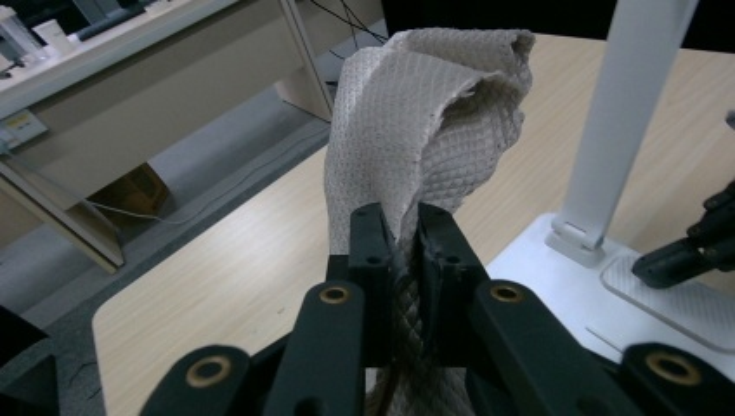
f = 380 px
Judging by eye, the spot at (x=345, y=25) is 175 cm from the camera.
Between the spot at (x=718, y=156) and the spot at (x=285, y=52), the one closer to the camera is the spot at (x=718, y=156).
Of the spot at (x=279, y=122) and the spot at (x=690, y=134), the more remote from the camera is the spot at (x=279, y=122).
The camera is separated from the spot at (x=52, y=267) by 170 cm.
Straight-line distance, the spot at (x=345, y=25) to the spot at (x=718, y=156): 166 cm.
